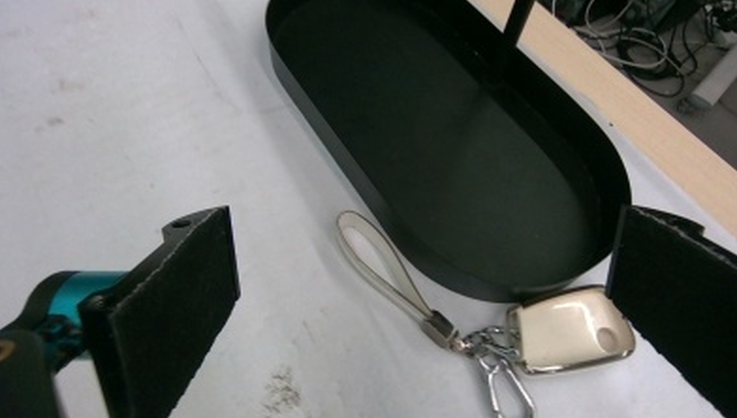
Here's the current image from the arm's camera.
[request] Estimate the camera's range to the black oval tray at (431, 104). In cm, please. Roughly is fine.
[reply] 29 centimetres
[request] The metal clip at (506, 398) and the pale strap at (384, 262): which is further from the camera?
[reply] The pale strap
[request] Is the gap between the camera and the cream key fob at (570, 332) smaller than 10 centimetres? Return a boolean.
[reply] False
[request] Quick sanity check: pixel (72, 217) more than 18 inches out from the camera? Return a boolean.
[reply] False
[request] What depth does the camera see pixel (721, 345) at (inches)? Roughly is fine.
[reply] 3 inches
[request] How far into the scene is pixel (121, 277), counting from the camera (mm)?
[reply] 70 millimetres
